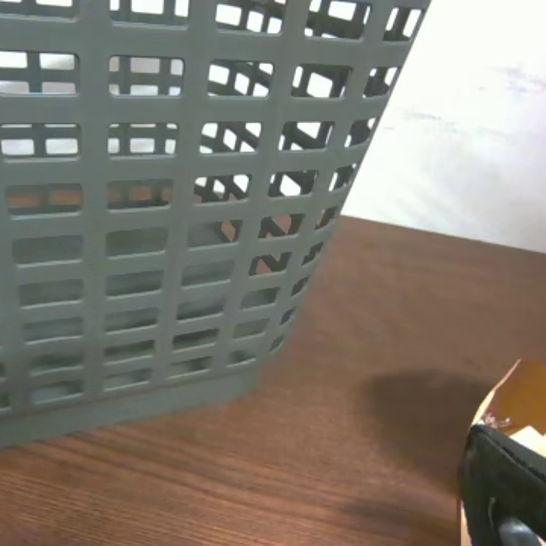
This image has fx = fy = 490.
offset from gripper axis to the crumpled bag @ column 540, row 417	right: 8 inches; down: 5 inches
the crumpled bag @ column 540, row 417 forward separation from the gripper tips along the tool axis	7 inches
